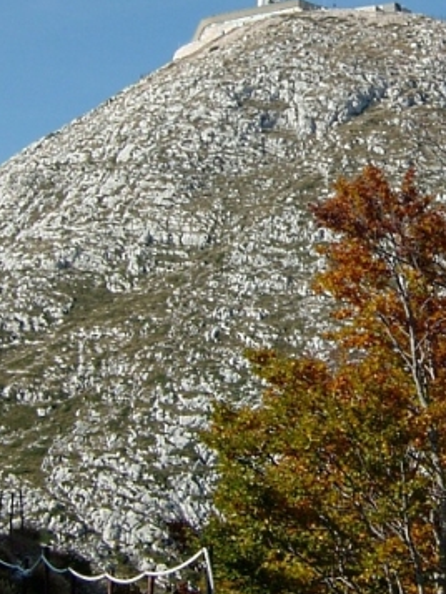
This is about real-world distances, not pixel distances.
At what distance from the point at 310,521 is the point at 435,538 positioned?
104 inches

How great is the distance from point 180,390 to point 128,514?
500 inches

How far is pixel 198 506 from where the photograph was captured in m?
60.3

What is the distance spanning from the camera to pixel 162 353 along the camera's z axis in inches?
2984

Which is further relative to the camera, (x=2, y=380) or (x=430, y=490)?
(x=2, y=380)

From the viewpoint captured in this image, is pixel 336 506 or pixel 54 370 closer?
pixel 336 506

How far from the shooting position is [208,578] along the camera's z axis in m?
16.9

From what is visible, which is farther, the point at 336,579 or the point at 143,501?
the point at 143,501

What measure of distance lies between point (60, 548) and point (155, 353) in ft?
80.0

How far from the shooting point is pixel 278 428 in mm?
19892

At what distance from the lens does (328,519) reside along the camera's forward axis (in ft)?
59.6

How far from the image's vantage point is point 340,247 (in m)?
20.5

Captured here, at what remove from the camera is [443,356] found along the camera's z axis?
20089 millimetres

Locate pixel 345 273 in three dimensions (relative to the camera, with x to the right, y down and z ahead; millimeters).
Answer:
(1909, -360, 20187)

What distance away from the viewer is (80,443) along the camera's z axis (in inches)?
2694

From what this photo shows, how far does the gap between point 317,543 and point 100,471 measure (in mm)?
47665

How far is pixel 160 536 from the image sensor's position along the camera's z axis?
56.9m

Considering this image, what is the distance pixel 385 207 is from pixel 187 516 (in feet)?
138

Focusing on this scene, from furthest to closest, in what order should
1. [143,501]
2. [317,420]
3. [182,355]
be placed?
[182,355] > [143,501] > [317,420]

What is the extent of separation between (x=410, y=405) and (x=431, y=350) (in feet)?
4.60

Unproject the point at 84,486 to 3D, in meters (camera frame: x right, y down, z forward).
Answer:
(-6.55, 8.99, 63.38)

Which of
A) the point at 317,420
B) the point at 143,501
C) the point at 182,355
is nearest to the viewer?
the point at 317,420

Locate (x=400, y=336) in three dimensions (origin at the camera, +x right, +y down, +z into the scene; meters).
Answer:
(2.78, 0.63, 20.31)
